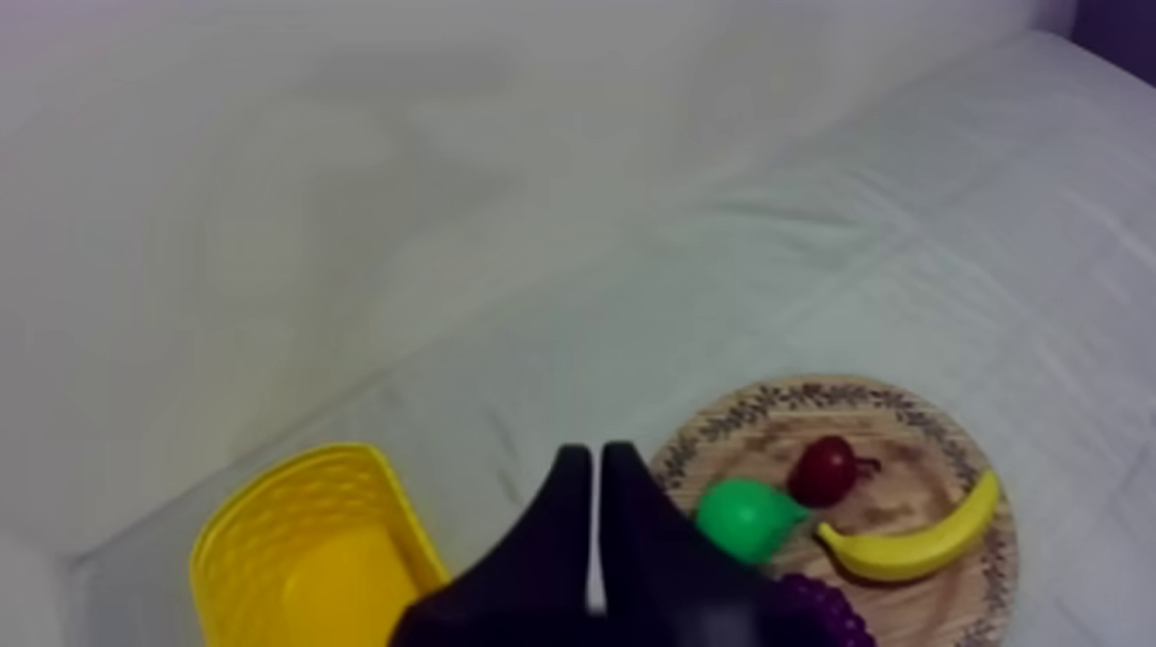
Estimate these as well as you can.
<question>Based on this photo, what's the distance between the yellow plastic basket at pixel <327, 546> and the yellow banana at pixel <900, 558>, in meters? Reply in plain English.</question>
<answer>A string stretched from the yellow plastic basket at pixel <327, 546> to the yellow banana at pixel <900, 558> would measure 0.479 m.</answer>
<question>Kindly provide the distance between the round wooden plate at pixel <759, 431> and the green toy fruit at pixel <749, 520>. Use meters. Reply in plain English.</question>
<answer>Going straight from the round wooden plate at pixel <759, 431> to the green toy fruit at pixel <749, 520> covers 0.118 m.</answer>
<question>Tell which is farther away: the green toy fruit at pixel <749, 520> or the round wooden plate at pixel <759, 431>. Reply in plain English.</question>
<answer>Between the round wooden plate at pixel <759, 431> and the green toy fruit at pixel <749, 520>, the one that lies farther from the camera is the round wooden plate.</answer>
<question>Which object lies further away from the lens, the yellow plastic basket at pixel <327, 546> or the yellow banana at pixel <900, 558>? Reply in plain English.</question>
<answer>In this photo, of the yellow plastic basket at pixel <327, 546> and the yellow banana at pixel <900, 558>, the more distant one is the yellow plastic basket.</answer>
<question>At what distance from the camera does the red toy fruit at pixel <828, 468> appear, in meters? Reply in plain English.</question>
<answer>From the lens, the red toy fruit at pixel <828, 468> is about 0.483 m away.</answer>
